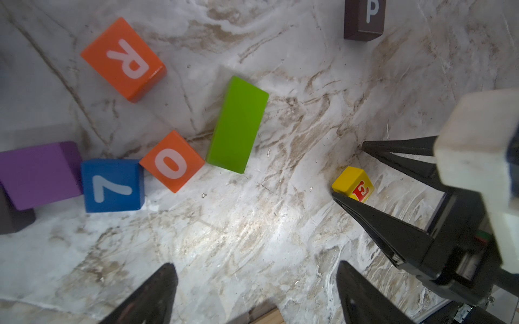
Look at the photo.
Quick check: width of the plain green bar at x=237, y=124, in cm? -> Approx. 2.9 centimeters
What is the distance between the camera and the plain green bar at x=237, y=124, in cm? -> Approx. 13.0 centimeters
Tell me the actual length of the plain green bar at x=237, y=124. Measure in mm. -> Approx. 59 millimeters
